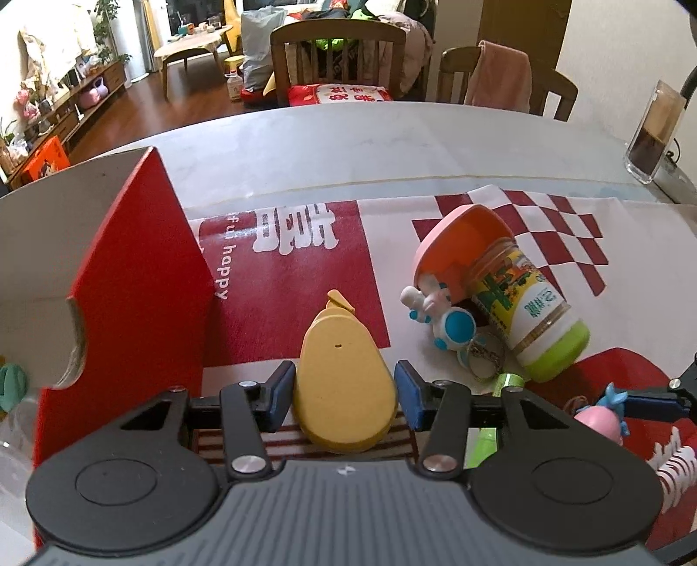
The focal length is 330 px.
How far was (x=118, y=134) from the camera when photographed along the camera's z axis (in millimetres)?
1980

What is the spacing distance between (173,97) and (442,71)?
2.804 m

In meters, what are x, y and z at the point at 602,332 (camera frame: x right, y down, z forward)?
(0.184, 0.030, 0.178)

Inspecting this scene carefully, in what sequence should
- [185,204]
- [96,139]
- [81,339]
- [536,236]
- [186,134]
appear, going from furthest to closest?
[96,139]
[186,134]
[185,204]
[536,236]
[81,339]

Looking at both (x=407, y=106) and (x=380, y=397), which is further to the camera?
(x=407, y=106)

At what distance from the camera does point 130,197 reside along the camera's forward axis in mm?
104

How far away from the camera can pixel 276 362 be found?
17.6cm

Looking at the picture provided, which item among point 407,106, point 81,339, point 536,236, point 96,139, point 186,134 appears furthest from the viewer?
point 96,139

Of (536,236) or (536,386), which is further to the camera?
(536,236)

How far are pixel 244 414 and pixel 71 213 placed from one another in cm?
16.8

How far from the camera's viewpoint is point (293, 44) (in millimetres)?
1274

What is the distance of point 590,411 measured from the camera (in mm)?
115

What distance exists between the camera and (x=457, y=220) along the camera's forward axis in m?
0.166

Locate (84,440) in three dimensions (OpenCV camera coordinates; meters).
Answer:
(-0.064, 0.037, 0.054)

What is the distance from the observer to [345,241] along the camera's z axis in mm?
229

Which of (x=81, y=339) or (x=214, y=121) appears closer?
(x=81, y=339)

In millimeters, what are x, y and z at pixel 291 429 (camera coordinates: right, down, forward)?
(-27, 71, 154)

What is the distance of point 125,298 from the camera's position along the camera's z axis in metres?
0.100

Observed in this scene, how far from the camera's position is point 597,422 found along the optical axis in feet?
0.352

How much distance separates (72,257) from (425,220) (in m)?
0.264

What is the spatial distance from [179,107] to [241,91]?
0.686 meters

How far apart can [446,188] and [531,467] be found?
0.853 ft

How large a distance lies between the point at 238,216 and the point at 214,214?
0.078 ft
